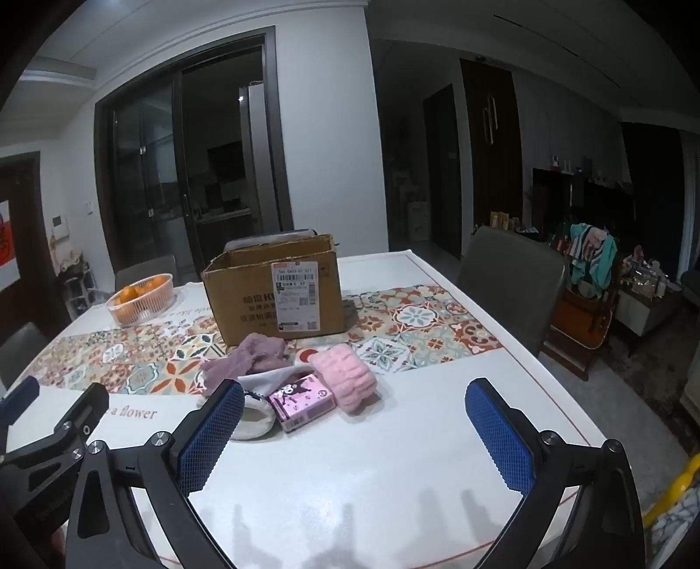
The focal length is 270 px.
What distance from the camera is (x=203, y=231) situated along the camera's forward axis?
3.26 metres

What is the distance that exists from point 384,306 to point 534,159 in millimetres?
2997

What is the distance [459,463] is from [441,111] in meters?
3.51

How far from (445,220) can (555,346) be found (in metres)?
2.35

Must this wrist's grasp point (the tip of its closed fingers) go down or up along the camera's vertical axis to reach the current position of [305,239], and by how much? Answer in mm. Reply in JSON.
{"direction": "up", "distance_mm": 165}

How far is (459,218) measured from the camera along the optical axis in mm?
2835

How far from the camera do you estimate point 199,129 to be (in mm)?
2750

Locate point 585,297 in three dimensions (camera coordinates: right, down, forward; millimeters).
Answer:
(1244, -20, 1055)

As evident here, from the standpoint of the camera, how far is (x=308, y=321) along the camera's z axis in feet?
1.50

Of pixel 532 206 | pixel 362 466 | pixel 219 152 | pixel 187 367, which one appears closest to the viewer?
pixel 362 466

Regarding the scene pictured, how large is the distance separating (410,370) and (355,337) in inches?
4.93

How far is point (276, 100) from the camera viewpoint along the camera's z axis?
1251 mm

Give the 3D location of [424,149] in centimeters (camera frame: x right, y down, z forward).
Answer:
(98.9, -212.7, 325.8)

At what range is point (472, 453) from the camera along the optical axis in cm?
23.7

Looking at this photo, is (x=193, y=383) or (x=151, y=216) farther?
(x=151, y=216)

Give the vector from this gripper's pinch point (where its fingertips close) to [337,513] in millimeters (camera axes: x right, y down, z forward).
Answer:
(-16, 163, 67)

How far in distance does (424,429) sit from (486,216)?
271.4 centimetres

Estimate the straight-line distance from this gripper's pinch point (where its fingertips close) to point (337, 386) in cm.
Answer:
17.7

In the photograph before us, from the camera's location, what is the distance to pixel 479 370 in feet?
1.15

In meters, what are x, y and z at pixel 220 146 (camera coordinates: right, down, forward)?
(-1.845, -2.150, 2.958)

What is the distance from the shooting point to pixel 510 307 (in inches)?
19.27

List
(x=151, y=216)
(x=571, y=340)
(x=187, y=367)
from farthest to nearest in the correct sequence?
(x=151, y=216) → (x=571, y=340) → (x=187, y=367)

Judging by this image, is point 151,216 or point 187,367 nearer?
point 187,367

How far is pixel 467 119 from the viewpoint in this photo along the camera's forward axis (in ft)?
6.73

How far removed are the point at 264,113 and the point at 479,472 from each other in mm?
1945

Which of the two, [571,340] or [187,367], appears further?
[571,340]

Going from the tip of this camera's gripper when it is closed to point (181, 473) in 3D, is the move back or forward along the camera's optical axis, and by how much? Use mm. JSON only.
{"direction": "back", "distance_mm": 76}
